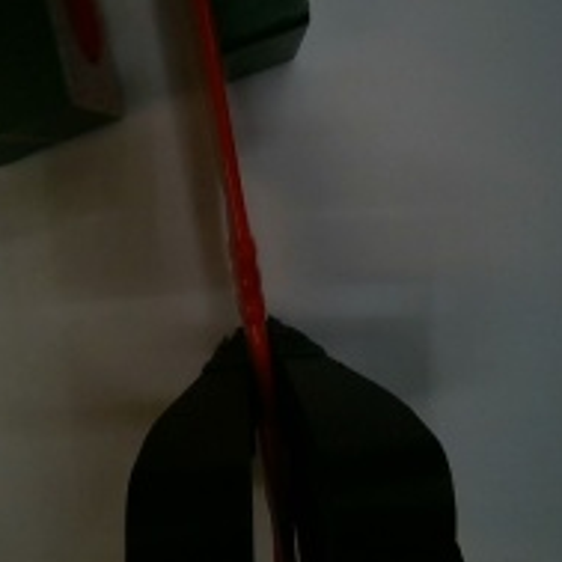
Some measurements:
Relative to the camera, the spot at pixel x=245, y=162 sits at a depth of 14.5cm.
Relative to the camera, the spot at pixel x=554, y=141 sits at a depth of 14.6cm.
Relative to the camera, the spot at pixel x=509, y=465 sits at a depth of 15.9cm.
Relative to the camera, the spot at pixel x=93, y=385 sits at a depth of 15.2cm.
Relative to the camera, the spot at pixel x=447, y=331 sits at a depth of 15.3cm.
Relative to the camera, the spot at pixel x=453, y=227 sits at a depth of 14.9cm.
